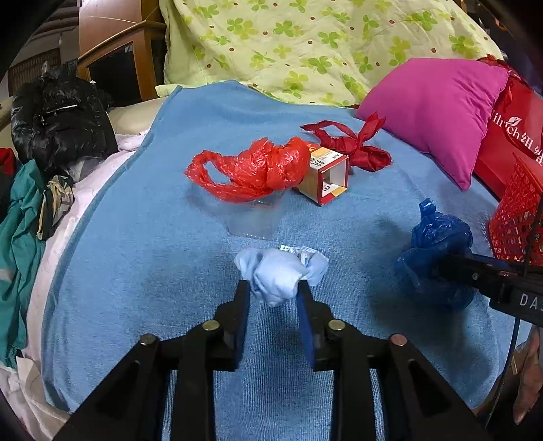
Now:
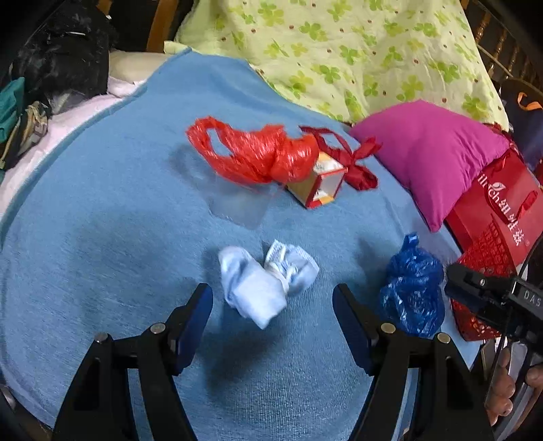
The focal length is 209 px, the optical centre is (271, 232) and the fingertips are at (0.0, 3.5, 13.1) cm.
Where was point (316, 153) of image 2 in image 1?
[306, 152]
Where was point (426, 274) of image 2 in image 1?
[445, 239]
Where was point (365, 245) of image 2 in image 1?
[388, 225]
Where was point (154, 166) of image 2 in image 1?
[174, 205]
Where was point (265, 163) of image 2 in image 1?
[259, 177]
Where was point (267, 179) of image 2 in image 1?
[268, 191]
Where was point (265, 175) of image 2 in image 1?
[264, 188]
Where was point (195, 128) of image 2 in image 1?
[193, 165]
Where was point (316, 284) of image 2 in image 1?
[336, 277]
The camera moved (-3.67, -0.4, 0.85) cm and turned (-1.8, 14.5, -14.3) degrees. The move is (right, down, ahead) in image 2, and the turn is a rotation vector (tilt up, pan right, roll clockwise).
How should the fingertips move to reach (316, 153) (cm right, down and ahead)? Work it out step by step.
Same point in image 1: (306, 152)
Lens distortion: small
Without the rotation = (306, 152) rotated by (1.8, -14.5, 14.3) degrees = (273, 151)
Shift in x = 273 - 316 = -43 px
Pixels from centre = 273 - 271 = 2 px
Depth = (focal length · move right - pixels from centre · move ahead) / shift = (209 · (-3.67) - 2 · 0.85) / (-43) = (-767.03 - 1.7) / (-43) = -768.73 / (-43) = 17.9 cm
Right of the camera ≈ 4.1 cm
Down from the camera ≈ -7.3 cm
Offset = (right, down, depth) - fingertips = (4.1, -7.3, 17.9) - (0.0, 3.5, 13.1) = (4.1, -10.8, 4.8) cm
Between the fingers? no
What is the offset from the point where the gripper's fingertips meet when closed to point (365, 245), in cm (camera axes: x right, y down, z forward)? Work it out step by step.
Same point in image 1: (388, 225)
Lens distortion: too large to triangulate
Estimated depth ≈ 22.7 cm
Right of the camera ≈ 11.1 cm
Down from the camera ≈ 1.5 cm
Offset = (right, down, depth) - fingertips = (11.1, 1.5, 22.7) - (0.0, 3.5, 13.1) = (11.1, -2.0, 9.6) cm
Between the fingers? no
